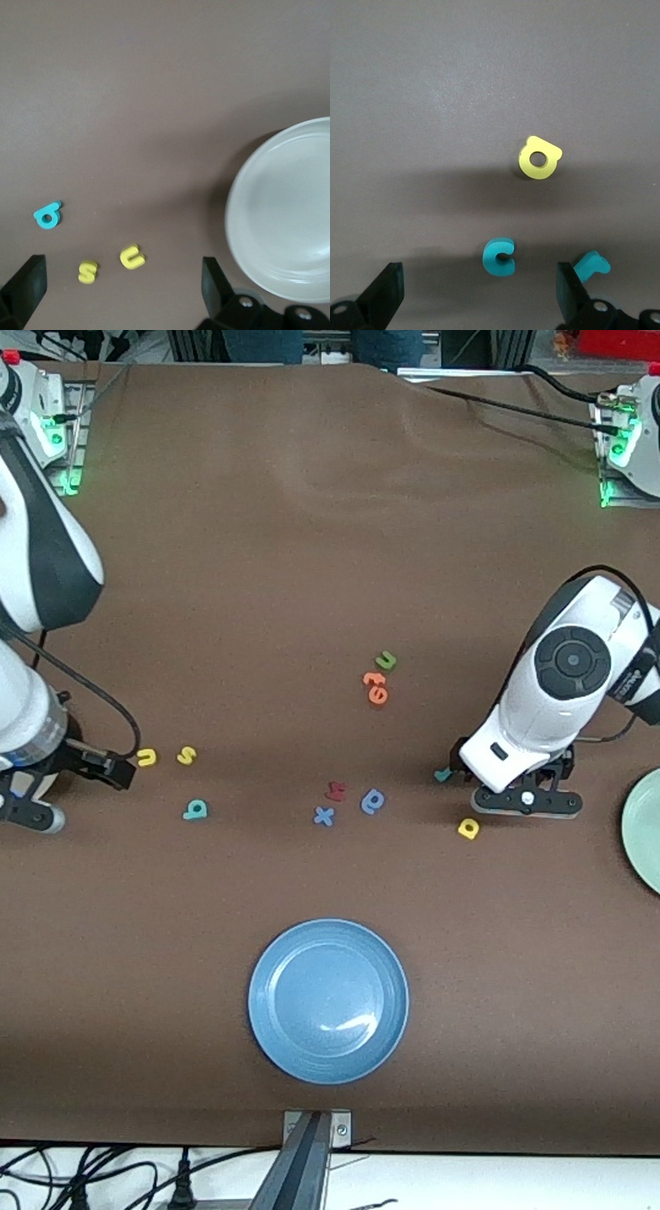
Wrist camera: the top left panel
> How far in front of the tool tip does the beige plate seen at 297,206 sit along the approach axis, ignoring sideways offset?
0.120 metres forward.
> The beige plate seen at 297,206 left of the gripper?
No
